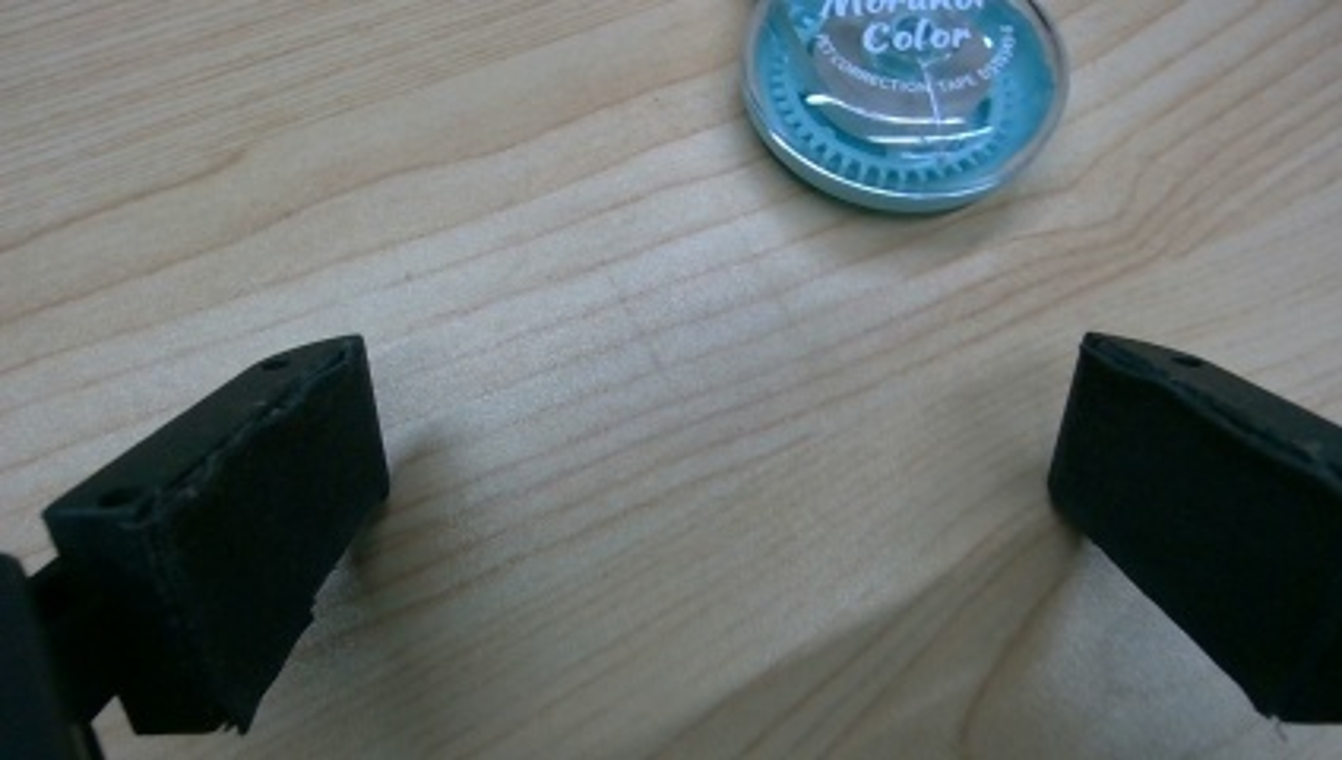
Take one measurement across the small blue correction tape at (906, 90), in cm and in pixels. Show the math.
Physical size ≈ 4.9 cm
Opposite edges: (748, 106), (1061, 106)
Size in the image = 1061 - 748 = 313 px
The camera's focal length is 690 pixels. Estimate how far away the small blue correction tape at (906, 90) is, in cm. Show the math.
Depth = focal length × physical size / size in the image = 690 × 4.9 / 313 = 10.8 cm
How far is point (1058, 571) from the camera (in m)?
0.091
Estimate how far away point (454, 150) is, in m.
0.116
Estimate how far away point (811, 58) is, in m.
0.109
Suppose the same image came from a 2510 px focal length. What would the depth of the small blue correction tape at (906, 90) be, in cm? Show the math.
Depth = focal length × physical size / size in the image = 2510 × 4.9 / 313 = 39.3 cm
